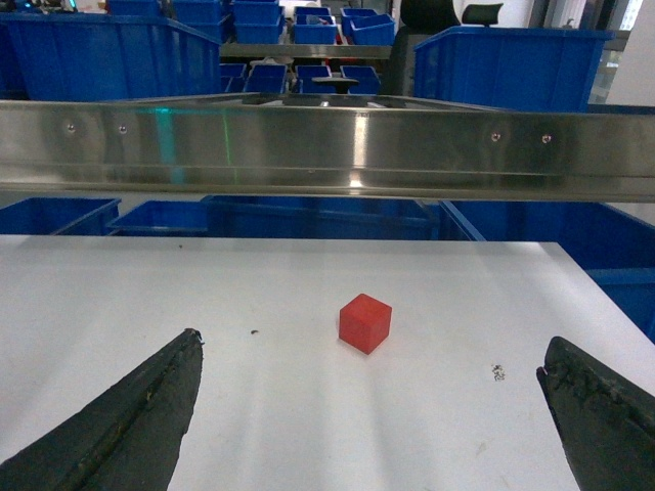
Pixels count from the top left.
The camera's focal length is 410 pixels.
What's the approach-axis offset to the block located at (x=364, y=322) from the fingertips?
8.1 in.
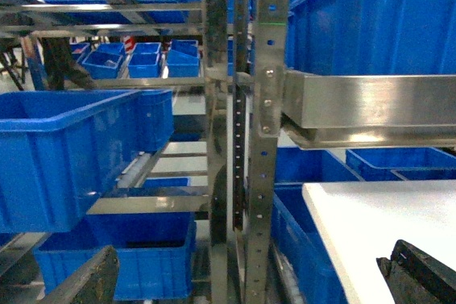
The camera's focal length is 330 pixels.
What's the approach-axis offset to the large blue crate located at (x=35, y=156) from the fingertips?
12.7 in.
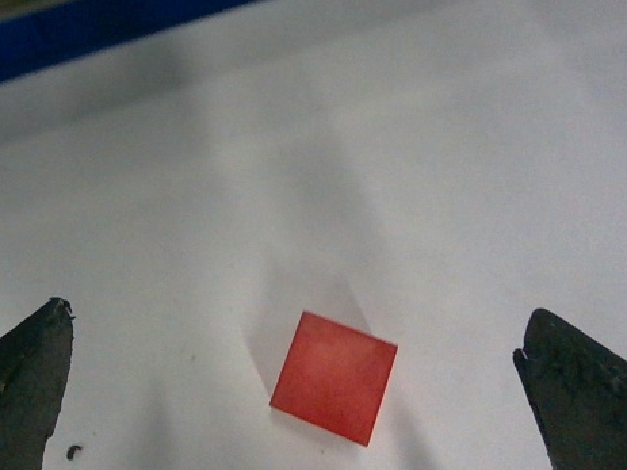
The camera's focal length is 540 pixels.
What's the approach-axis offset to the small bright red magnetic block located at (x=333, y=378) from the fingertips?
2.1 in.
